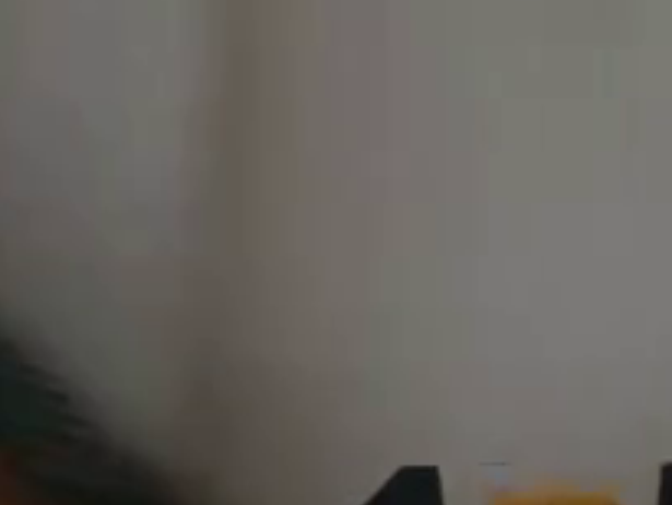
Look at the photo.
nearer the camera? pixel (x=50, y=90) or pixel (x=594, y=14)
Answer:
pixel (x=594, y=14)
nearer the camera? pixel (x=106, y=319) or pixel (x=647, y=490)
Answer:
pixel (x=647, y=490)
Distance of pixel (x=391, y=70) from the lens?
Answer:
roughly 17.1cm
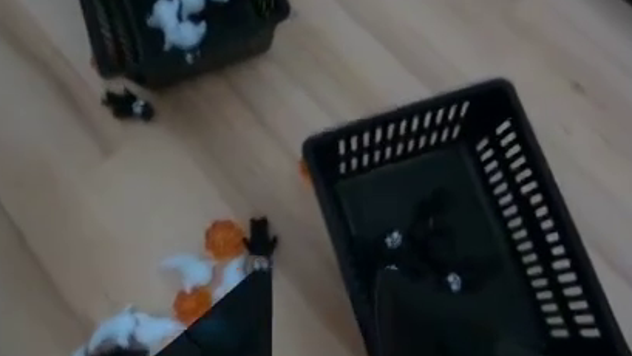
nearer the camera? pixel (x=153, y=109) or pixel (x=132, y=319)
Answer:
pixel (x=132, y=319)
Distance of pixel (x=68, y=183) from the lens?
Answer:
roughly 31.4cm
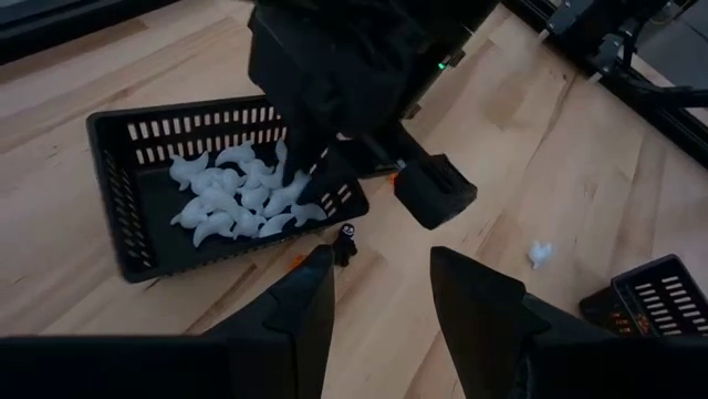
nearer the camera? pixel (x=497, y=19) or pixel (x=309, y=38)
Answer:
pixel (x=309, y=38)
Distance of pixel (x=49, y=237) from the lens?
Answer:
roughly 22.8cm
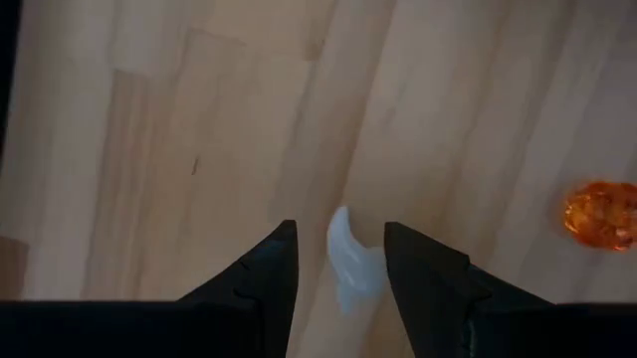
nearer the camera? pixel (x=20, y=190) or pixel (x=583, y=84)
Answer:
pixel (x=583, y=84)
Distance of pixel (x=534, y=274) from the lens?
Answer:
roughly 11.2cm
